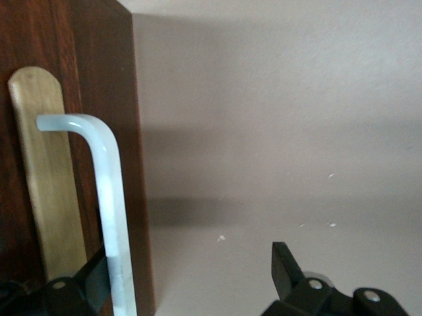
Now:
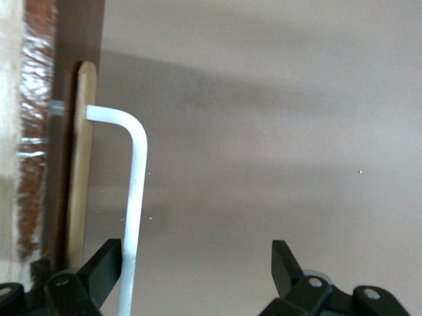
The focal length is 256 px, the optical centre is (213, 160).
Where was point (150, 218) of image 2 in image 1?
[333, 221]
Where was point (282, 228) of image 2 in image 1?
out of view
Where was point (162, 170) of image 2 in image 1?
[348, 167]
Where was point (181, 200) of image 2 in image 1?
[371, 202]
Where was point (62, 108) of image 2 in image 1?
moved
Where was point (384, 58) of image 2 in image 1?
out of view
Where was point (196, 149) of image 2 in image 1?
[393, 140]
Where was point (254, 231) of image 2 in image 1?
out of view
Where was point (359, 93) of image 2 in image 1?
out of view
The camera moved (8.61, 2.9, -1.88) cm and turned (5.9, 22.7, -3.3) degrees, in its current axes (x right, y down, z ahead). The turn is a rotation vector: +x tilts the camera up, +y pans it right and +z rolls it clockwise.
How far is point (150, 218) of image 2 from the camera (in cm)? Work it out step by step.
Match in image 1: (333, 221)
Lens distortion: small
Corrected for the turn = (333, 221) rotated by (-5.9, -22.7, 3.3) degrees = (221, 246)
Disparity in x = 221 - 150 = 71 px
Pixels from centre = 221 - 213 = 8 px
Depth = (focal length * move right - pixels from centre * move ahead) / disparity = (256 * 8.61 - 8 * (-1.88)) / 71 = (2204.16 - (-15.04)) / 71 = 2219.2 / 71 = 31.3 cm
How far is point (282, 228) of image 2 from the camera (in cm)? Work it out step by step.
Match in image 1: out of view, so can't triangulate
Estimated depth ~ 35.9 cm
